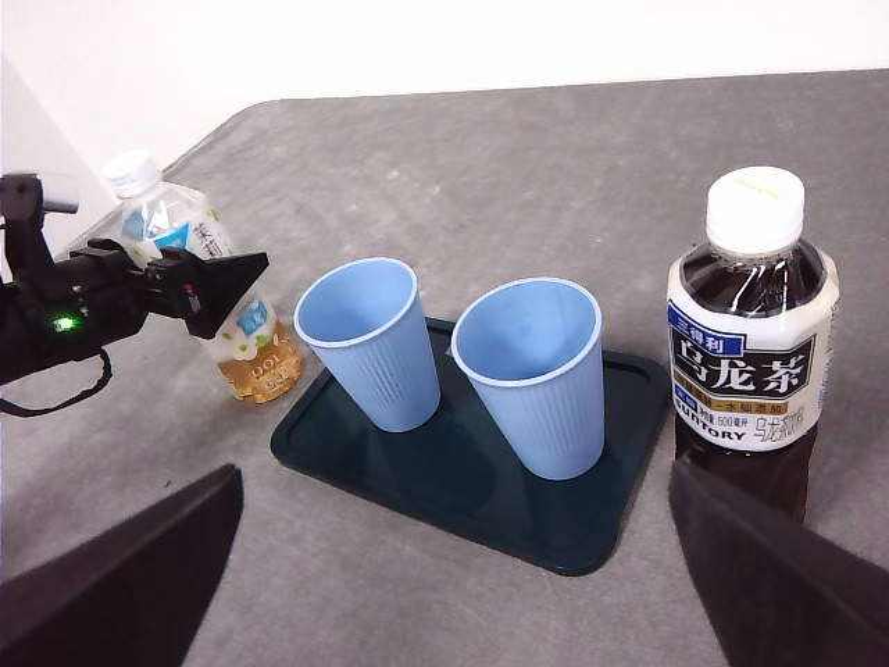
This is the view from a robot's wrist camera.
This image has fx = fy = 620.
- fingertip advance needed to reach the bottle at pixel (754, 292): 4.1in.
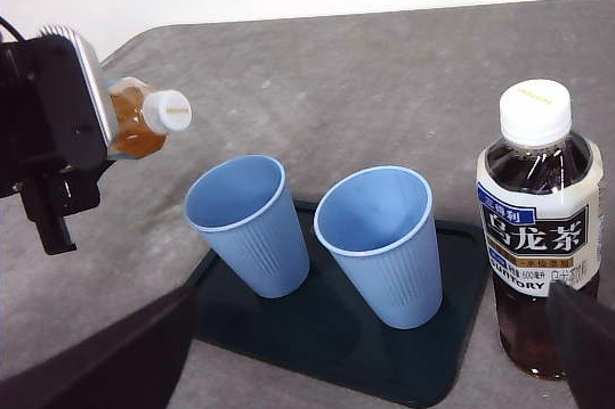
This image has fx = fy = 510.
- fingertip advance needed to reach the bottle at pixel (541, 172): 4.4in.
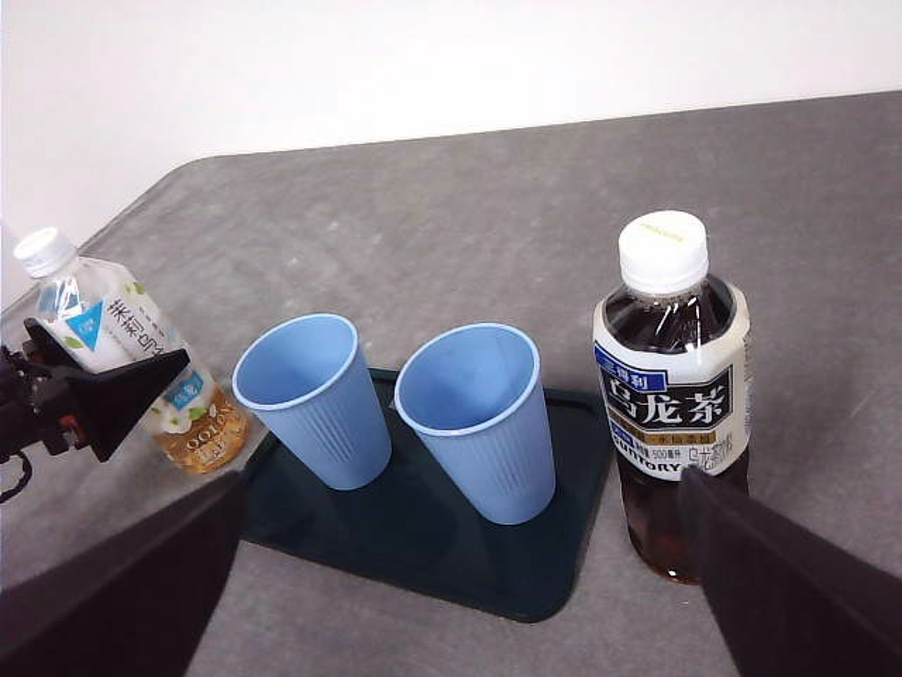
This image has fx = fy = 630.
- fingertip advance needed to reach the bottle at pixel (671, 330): 4.4in.
